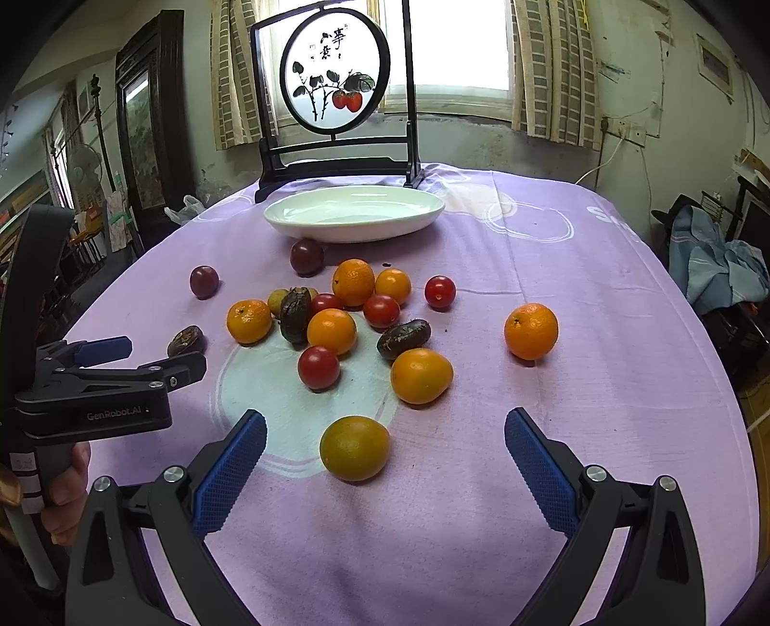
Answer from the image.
(1) the red tomato at [439, 290], width
Solution: 2.8 cm
(2) Of the white oval dish and the large orange-yellow fruit at [530, 327], which is a longer way from the camera?
Solution: the white oval dish
(3) How far from the camera would you say the red tomato at [439, 290] is?
Solution: 26.0 cm
